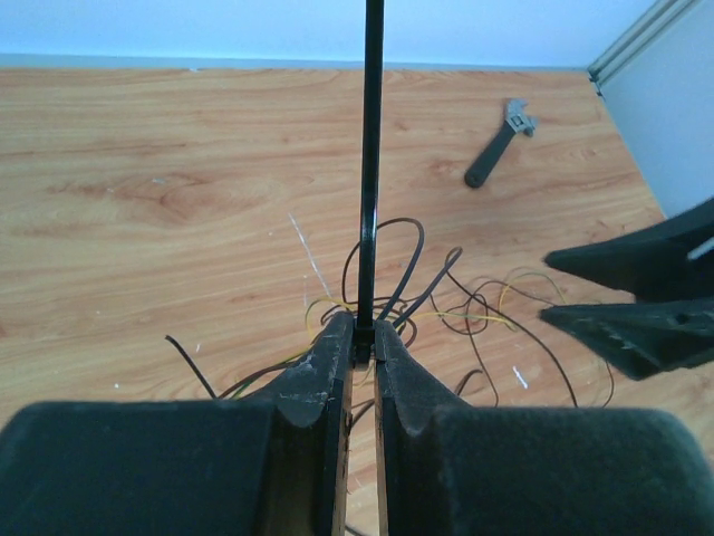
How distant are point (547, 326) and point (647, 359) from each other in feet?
0.709

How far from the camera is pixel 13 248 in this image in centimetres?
34.1

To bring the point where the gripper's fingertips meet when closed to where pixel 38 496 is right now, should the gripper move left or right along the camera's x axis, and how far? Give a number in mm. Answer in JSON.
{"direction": "left", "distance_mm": 22}

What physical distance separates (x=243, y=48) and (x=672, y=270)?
0.472 meters

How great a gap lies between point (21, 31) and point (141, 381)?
34.1 cm

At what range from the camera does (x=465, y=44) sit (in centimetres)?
59.9

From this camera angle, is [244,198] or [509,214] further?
[509,214]

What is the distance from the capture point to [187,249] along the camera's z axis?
389 millimetres

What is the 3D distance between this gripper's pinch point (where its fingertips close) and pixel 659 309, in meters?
0.212

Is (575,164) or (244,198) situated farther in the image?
(575,164)

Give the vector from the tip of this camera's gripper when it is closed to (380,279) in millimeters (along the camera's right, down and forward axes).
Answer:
(18, -11, 297)

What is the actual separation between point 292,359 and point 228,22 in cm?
35.4

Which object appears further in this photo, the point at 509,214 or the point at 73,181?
the point at 509,214

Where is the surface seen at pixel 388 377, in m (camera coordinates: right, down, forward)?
(0.005, 0.022, 0.092)

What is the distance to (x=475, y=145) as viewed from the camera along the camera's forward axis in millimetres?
566

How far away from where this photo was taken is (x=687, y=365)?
0.903 feet

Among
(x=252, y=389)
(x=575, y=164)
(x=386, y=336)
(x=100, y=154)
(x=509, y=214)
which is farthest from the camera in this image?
(x=575, y=164)

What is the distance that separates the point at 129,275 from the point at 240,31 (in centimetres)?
29.0

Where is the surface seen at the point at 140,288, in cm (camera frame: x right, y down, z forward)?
(-18.8, 1.4, 36.3)

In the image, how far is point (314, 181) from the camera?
18.13 inches

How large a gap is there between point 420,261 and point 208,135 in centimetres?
25.3

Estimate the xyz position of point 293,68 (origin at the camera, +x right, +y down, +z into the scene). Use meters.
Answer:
(-0.082, -0.238, 0.507)

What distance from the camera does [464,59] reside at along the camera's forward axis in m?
0.626

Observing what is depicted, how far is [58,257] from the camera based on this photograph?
0.350m

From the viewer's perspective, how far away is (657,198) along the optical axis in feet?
2.374

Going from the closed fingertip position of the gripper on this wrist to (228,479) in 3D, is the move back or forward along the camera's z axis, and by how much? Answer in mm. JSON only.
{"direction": "back", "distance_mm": 115}

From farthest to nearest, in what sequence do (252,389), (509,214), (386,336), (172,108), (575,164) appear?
(575,164), (509,214), (172,108), (252,389), (386,336)
